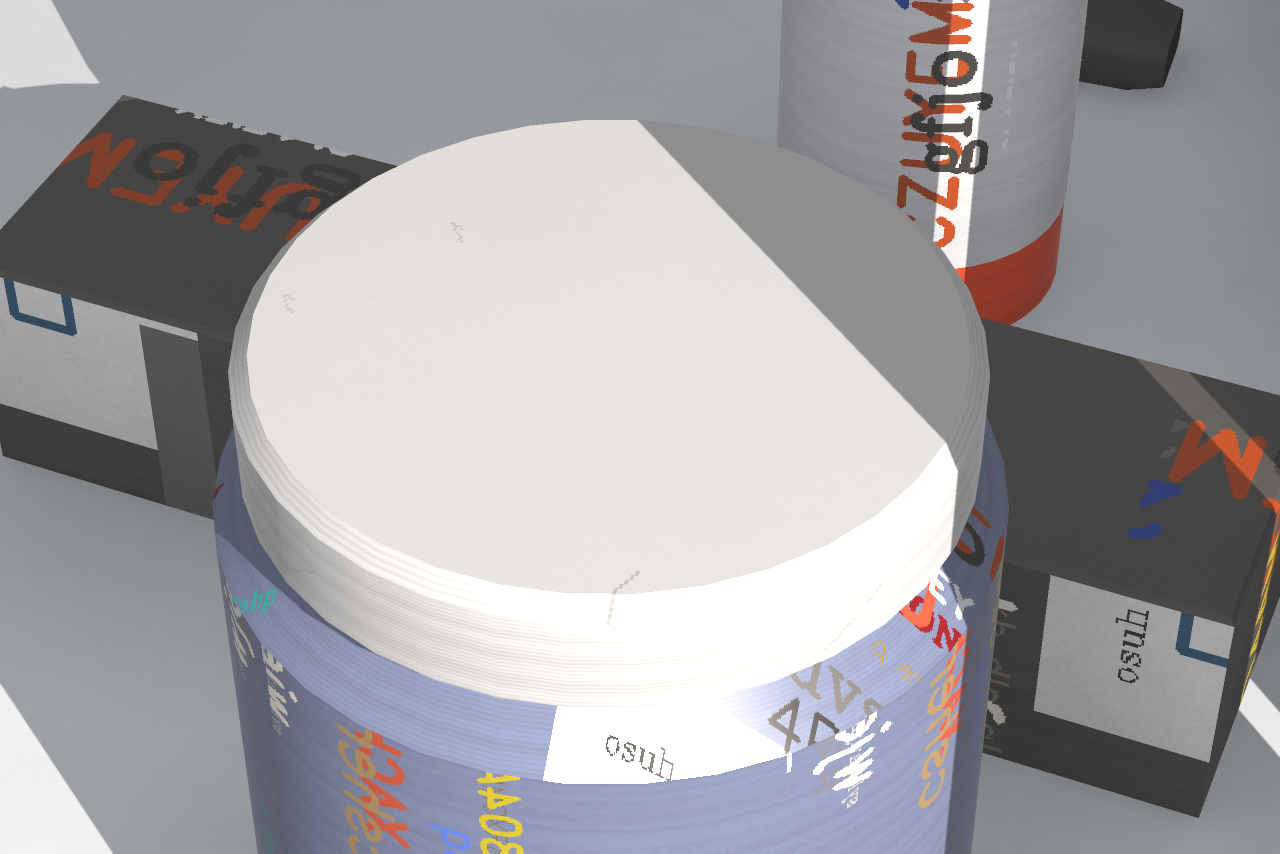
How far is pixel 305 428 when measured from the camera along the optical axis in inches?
11.45

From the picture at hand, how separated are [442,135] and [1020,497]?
0.512 ft

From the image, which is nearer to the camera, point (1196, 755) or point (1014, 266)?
point (1196, 755)

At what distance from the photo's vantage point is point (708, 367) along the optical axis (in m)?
0.297

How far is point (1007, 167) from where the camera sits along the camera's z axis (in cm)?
45.0

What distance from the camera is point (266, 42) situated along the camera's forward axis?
1.738ft

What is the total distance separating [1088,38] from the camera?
1.684ft

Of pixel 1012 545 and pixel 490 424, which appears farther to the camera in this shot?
pixel 1012 545

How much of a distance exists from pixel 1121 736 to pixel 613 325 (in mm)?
124

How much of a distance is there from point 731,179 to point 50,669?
14.9 cm

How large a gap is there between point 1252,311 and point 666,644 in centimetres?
22.3

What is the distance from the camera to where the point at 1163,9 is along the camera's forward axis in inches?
20.45

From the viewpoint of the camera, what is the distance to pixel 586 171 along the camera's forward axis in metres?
0.320

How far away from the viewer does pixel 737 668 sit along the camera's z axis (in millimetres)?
281

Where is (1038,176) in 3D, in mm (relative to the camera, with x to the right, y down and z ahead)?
(60, -38, 456)

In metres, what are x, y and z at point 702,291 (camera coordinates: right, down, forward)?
(0.006, -0.014, 0.306)

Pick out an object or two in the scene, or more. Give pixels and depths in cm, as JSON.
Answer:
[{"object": "jar", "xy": [611, 510], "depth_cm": 28.2}]

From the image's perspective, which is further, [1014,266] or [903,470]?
[1014,266]
